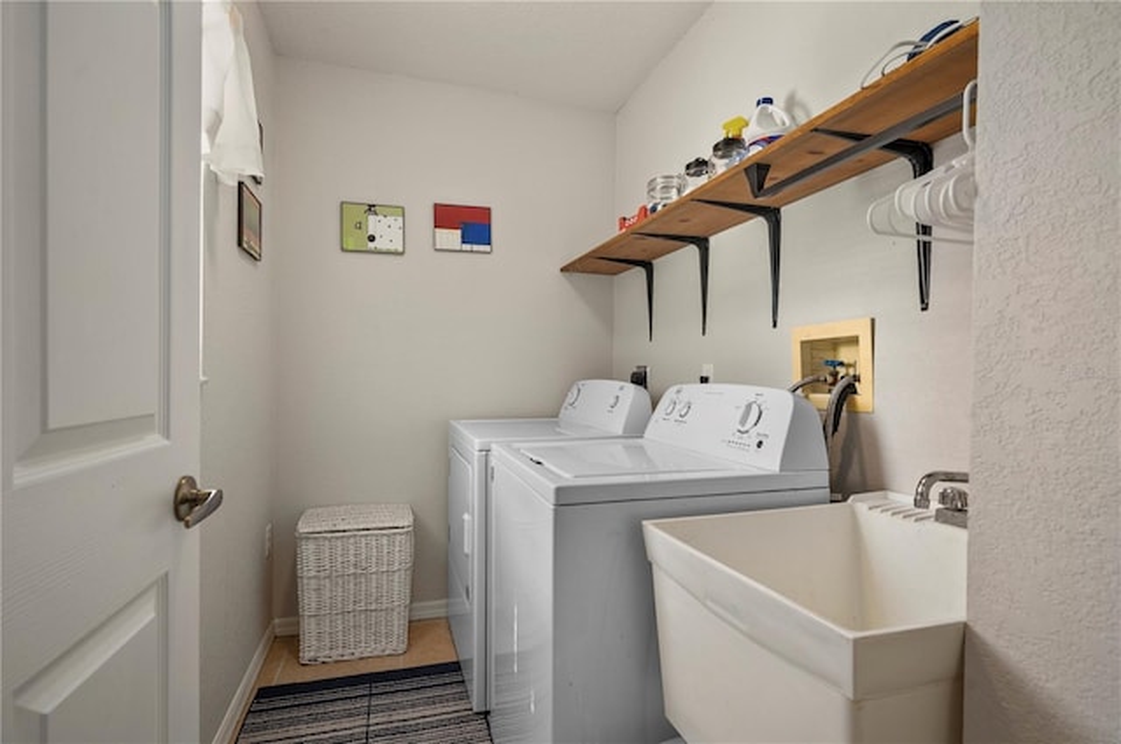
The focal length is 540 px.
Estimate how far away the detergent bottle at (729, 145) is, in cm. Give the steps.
Opposite edges: (728, 119), (726, 170)
Actual span ≈ 15.0 cm
Span in the image = sqrt((728 - 726)^2 + (170 - 119)^2) = 51 px
Depth = focal length * actual span / span in the image = 540 * 15.0 / 51 = 158.8 cm
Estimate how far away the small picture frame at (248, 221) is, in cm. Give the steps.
Opposite edges: (250, 186), (250, 257)
Actual span ≈ 24.4 cm
Span in the image = 257 - 186 = 71 px
Depth = focal length * actual span / span in the image = 540 * 24.4 / 71 = 185.6 cm
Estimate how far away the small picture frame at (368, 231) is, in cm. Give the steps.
Opposite edges: (339, 228), (404, 228)
Actual span ≈ 30.6 cm
Span in the image = 404 - 339 = 65 px
Depth = focal length * actual span / span in the image = 540 * 30.6 / 65 = 254.2 cm
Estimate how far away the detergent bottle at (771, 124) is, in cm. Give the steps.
Opposite edges: (745, 143), (790, 116)
Actual span ≈ 15.5 cm
Span in the image = sqrt((790 - 745)^2 + (143 - 116)^2) = 52 px
Depth = focal length * actual span / span in the image = 540 * 15.5 / 52 = 161.0 cm
